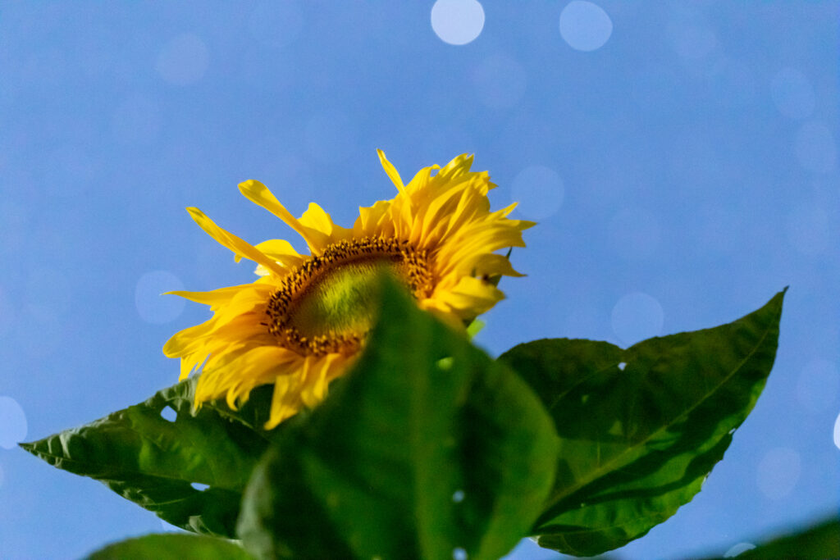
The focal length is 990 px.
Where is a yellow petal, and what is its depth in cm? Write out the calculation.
Location: (233, 241)
Edge pixels: (186, 210), (283, 274)
Apparent size = √((283 − 186)² + (274 − 210)²) = 116 px
Actual size ≈ 6.7 cm
Depth = focal length × actual size / apparent size = 990 × 6.7 / 116 = 57.2 cm
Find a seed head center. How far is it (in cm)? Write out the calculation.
Location: (341, 293)
Edge pixels: (274, 334), (425, 252)
Apparent size = √((425 − 274)² + (334 − 252)²) = 172 px
Actual size ≈ 9.7 cm
Depth = focal length × actual size / apparent size = 990 × 9.7 / 172 = 55.8 cm
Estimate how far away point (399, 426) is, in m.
0.305
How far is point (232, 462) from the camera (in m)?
0.432
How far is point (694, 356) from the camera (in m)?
0.406
